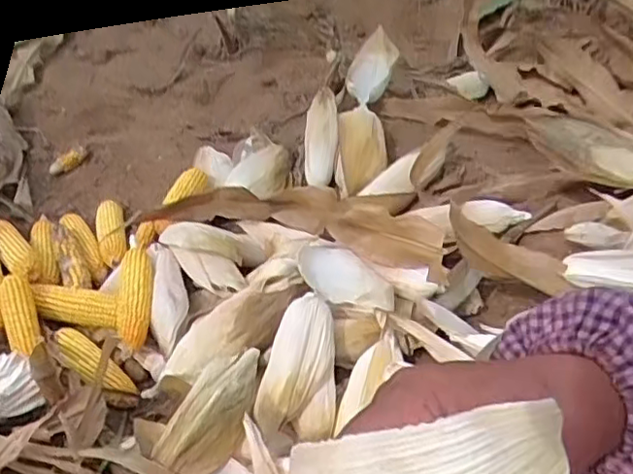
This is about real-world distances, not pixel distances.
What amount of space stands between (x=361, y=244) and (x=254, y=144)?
1.338 ft

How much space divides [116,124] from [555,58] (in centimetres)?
101.1

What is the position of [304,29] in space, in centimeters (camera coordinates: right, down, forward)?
(-3.5, -60.2, 186.0)

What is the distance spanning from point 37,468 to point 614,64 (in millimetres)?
1286

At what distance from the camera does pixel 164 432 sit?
2.712 ft

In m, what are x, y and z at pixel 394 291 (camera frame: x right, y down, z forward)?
(0.122, 0.086, 1.004)

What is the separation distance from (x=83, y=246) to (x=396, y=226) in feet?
1.91

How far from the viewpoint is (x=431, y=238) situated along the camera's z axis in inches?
35.86

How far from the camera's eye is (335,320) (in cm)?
97.7

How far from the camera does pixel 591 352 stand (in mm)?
256

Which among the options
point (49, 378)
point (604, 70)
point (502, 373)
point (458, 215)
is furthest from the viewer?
point (604, 70)

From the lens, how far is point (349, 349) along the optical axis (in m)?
0.97

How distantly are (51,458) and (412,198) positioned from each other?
688 millimetres

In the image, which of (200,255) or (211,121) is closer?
(200,255)

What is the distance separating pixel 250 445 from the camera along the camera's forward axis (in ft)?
2.75

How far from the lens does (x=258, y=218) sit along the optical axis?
1181 millimetres

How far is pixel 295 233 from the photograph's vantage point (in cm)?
111.5

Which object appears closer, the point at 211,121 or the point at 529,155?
the point at 529,155

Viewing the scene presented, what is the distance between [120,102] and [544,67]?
1.01 metres

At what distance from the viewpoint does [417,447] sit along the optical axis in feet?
0.44

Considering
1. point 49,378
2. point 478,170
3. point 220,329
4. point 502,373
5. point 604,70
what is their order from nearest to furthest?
point 502,373, point 49,378, point 220,329, point 478,170, point 604,70

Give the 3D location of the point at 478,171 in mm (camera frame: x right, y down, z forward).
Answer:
(302, -122, 1196)

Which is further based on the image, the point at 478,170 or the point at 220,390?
the point at 478,170
